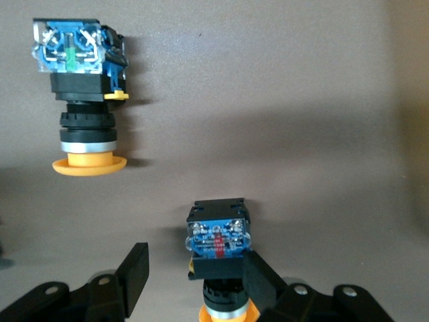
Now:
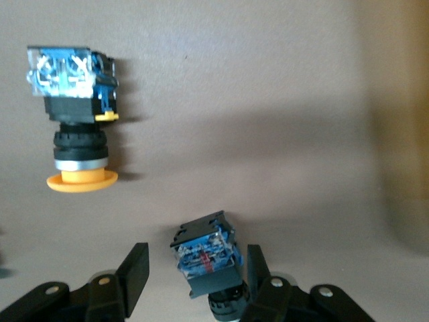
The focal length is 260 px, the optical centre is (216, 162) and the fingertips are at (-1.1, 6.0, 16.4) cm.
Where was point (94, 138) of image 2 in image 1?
[102, 119]
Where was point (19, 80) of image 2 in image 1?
[24, 61]
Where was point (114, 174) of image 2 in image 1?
[122, 159]
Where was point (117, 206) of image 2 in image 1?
[125, 194]
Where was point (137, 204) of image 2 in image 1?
[146, 192]
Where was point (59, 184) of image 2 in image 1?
[65, 167]
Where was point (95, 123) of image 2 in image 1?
[104, 101]
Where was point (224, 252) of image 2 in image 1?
[242, 241]
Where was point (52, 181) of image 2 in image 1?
[58, 164]
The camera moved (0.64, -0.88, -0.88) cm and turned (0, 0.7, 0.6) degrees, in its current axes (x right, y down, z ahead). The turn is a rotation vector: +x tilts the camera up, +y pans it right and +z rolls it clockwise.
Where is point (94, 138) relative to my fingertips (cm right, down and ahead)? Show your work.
In image 1: (102, 119)
Lens distortion: small
Corrected for the turn = (102, 119) rotated by (0, -0.7, -0.6) degrees = (98, 120)
Shift in y = 120 - 138 = -18 px
Pixels from centre = 120 - 162 = -42 px
Depth = (focal length * move down - pixels from centre * move ahead) / shift = (260 * (-0.88) - (-42) * (-0.88)) / (-18) = (-228.8 - 36.96) / (-18) = -265.76 / (-18) = 14.8 cm
Right of the camera = (x - centre x) * depth / focal length = (94 - 216) * 14.8 / 260 = -6.9 cm
Down from the camera = (y - centre y) * depth / focal length = (138 - 162) * 14.8 / 260 = -1.4 cm
Offset = (right, down, depth) - fingertips = (-6.9, -1.4, 14.8) - (-1.1, 6.0, 16.4) = (-5.8, -7.4, -1.6) cm
Between the fingers? no
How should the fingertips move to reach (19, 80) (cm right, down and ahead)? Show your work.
In image 1: (24, 61)
Lens distortion: small
Corrected for the turn = (24, 61) rotated by (0, -0.7, -0.6) degrees = (18, 62)
Shift in y = 62 - 80 = -18 px
Pixels from centre = 62 - 162 = -100 px
Depth = (focal length * move down - pixels from centre * move ahead) / shift = (260 * (-0.88) - (-100) * (-0.88)) / (-18) = (-228.8 - 88) / (-18) = -316.8 / (-18) = 17.6 cm
Right of the camera ~ -13.5 cm
Down from the camera ~ -5.6 cm
Offset = (right, down, depth) - fingertips = (-13.5, -5.6, 17.6) - (-1.1, 6.0, 16.4) = (-12.4, -11.6, 1.2) cm
Between the fingers? no
